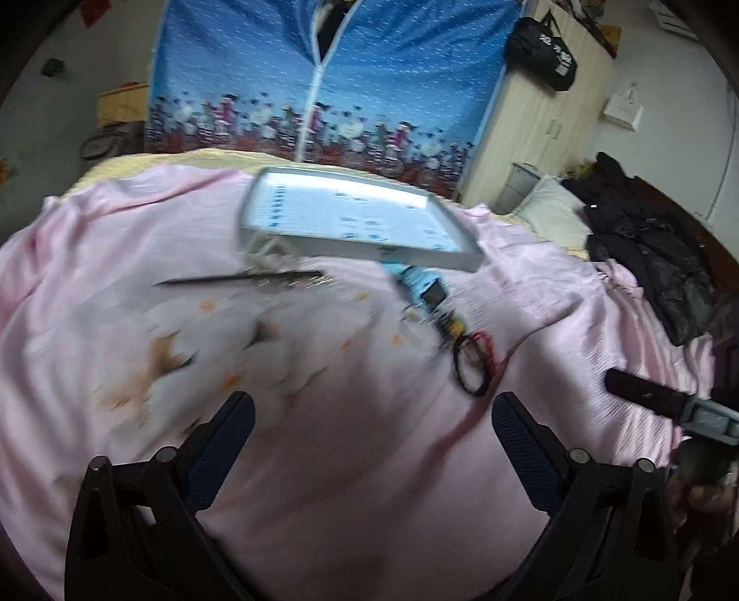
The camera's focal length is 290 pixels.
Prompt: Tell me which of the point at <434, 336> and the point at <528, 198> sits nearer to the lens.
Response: The point at <434, 336>.

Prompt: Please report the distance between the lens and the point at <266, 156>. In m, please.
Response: 0.598 meters.

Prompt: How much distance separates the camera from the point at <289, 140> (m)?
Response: 0.995 meters.

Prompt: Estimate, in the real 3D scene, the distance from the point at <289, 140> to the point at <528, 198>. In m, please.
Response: 0.987 meters.

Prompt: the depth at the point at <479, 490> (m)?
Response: 0.158 meters.

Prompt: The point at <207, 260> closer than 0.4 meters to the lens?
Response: Yep.

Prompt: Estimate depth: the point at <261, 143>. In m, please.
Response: 0.982 meters.

